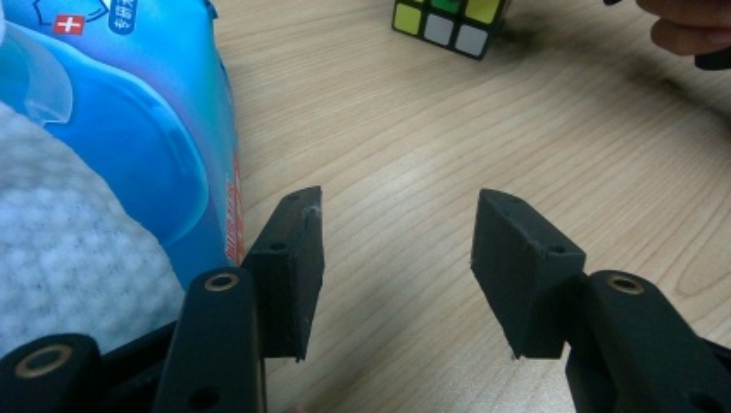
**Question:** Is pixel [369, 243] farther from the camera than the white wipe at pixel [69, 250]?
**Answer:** Yes

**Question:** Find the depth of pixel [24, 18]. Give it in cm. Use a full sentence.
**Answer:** The distance between the lens and pixel [24, 18] is 9.3 cm.

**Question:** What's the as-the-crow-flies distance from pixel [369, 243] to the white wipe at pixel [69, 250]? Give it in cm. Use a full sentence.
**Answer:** The distance of pixel [369, 243] from the white wipe at pixel [69, 250] is about 9.4 cm.

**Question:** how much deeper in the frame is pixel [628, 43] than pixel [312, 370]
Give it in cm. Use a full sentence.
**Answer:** The range offset of pixel [628, 43] beyond pixel [312, 370] is 11.3 cm.

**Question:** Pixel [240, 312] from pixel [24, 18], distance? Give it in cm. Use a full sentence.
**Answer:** distance from pixel [240, 312] to pixel [24, 18] is roughly 9.6 cm

